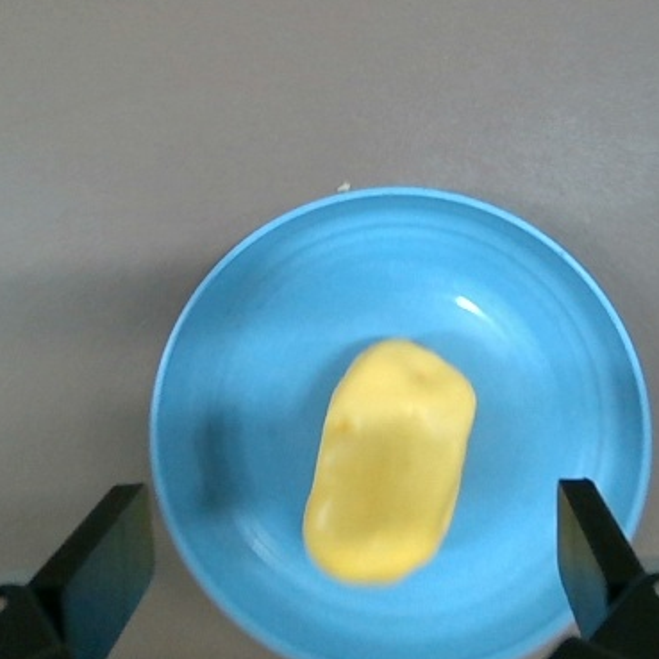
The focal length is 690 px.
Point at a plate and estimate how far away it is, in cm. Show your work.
Position in the image: (442, 270)
Edge pixels: (150, 430), (649, 430)
Span in the image = 649 - 150 = 499 px
Real span ~ 19.7 cm
Distance from the camera = focal length * real span / span in the image = 690 * 19.7 / 499 = 27.2 cm
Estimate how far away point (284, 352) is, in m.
0.290
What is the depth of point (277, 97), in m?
0.296
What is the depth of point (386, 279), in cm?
28.8
